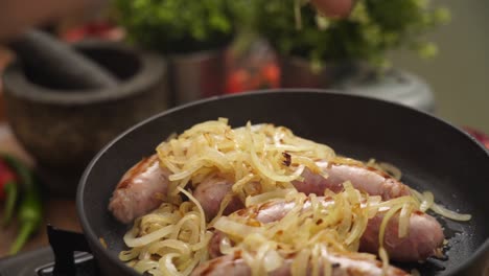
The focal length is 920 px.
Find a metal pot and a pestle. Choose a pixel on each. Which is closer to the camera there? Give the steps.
Metal pot: at (196, 75), depth ≈ 94.7 cm
Pestle: at (61, 63), depth ≈ 85.7 cm
Depths: 85.7 < 94.7
Closer: pestle
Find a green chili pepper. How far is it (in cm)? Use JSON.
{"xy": [27, 219], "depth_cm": 81.9}
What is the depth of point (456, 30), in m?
1.16
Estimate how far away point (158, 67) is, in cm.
87.8
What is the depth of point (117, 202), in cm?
62.1
